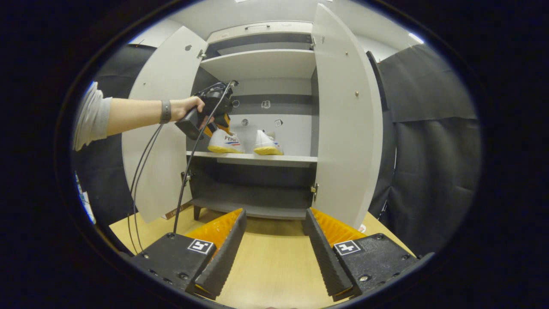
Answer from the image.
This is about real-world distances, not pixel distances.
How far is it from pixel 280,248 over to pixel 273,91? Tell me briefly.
Around 30.6 inches.
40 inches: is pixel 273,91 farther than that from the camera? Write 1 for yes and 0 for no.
0
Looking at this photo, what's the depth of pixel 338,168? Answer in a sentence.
It's roughly 9.4 inches from the lens.
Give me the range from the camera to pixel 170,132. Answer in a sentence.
It's about 13.6 inches away.
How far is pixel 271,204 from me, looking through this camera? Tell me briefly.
About 18.8 inches from the camera.
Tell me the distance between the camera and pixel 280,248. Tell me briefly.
Estimated at 14.6 inches.
